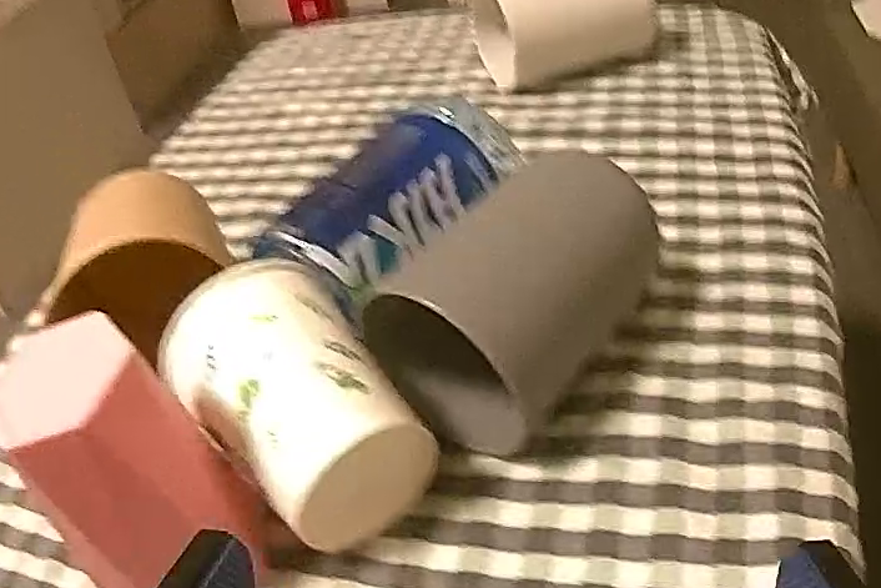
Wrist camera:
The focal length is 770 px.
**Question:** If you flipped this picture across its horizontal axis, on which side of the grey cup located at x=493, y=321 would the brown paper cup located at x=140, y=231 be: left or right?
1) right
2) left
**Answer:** 2)

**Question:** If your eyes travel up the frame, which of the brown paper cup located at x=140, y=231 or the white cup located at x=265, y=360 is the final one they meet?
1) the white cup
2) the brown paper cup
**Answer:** 2)

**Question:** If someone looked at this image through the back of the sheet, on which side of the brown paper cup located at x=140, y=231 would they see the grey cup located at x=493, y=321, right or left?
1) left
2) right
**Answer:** 1)

